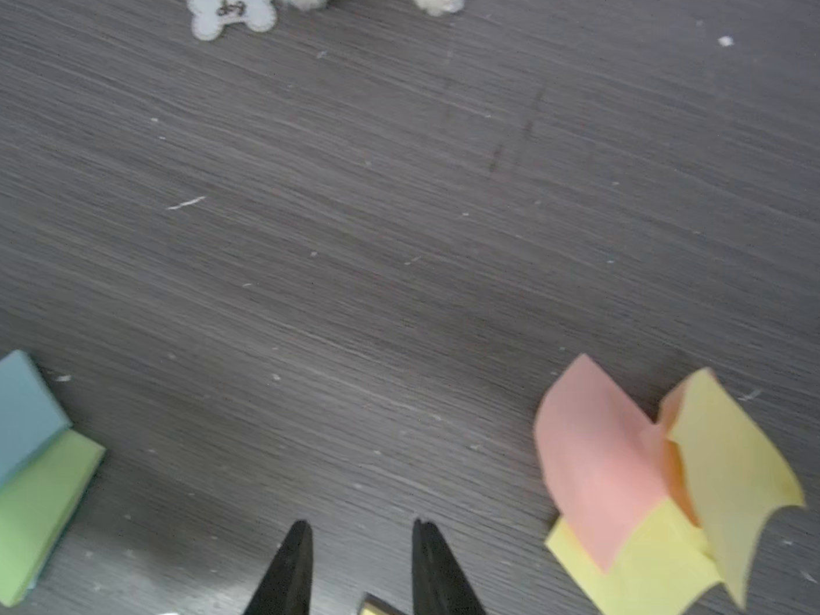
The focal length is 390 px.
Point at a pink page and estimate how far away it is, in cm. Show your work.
Location: (594, 433)
Endpoints: (554, 500), (644, 414)
Apparent size = sqrt((644 - 554)^2 + (500 - 414)^2) = 124 px
True size: about 6.5 cm
Distance = focal length * true size / apparent size = 390 * 6.5 / 124 = 20.4 cm
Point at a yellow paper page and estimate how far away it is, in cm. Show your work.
Location: (663, 571)
Endpoints: (591, 599), (685, 517)
Apparent size = sqrt((685 - 591)^2 + (599 - 517)^2) = 125 px
True size: about 6.1 cm
Distance = focal length * true size / apparent size = 390 * 6.1 / 125 = 19.0 cm
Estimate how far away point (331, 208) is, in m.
0.237
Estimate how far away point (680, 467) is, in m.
0.190
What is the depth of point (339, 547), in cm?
20.8
